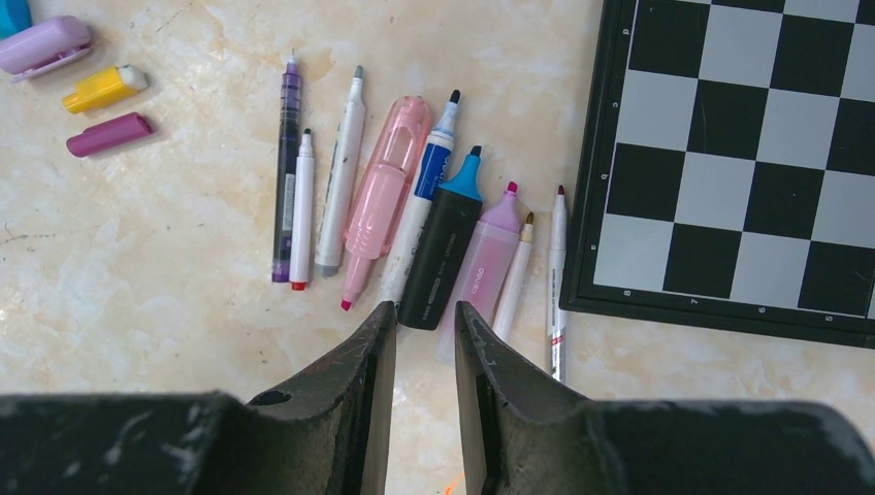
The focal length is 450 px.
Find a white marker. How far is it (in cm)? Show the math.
Position in the image: (348, 144)
Endpoints: (324, 277), (362, 69)
Apparent span = sqrt((362 - 324)^2 + (277 - 69)^2) = 211 px
True span ≈ 11.1 cm
Distance from the camera = focal length * true span / apparent span = 450 * 11.1 / 211 = 23.7 cm
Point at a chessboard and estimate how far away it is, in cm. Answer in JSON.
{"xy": [721, 229], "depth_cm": 22.5}
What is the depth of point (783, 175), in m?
0.22
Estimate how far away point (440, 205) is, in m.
0.23
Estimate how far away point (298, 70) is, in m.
0.24
